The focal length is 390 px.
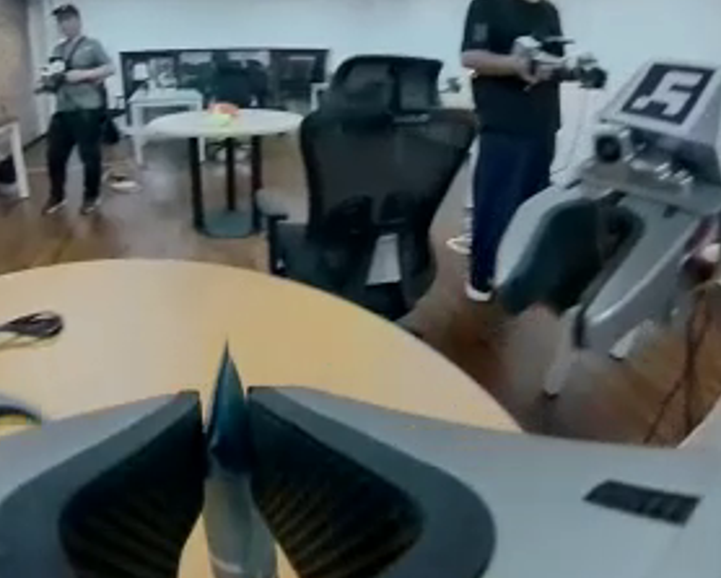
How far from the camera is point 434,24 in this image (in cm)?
454.8

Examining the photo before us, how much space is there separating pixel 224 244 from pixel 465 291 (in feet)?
4.852

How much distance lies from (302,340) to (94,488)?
0.513m

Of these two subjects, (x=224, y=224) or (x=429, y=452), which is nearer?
(x=429, y=452)

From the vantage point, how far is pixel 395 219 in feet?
3.943

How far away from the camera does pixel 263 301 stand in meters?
0.637

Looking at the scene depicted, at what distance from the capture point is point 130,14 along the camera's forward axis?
351.9cm

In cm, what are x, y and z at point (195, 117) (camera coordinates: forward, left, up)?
(220.4, 102.4, 109.7)

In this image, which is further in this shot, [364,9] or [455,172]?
[364,9]

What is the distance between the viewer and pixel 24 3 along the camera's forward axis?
10.091 ft

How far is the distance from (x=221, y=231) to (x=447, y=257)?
4.981 ft

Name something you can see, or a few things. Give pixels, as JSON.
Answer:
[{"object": "dark bottle", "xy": [237, 527]}]

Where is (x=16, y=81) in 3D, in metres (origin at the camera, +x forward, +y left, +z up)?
(3.036, 4.064, 2.406)

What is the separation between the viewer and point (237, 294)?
0.647m

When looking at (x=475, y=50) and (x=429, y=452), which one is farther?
(x=475, y=50)

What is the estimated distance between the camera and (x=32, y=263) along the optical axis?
1792 millimetres

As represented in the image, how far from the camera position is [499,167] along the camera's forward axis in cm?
195.1

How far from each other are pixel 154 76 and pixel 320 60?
2.379 m
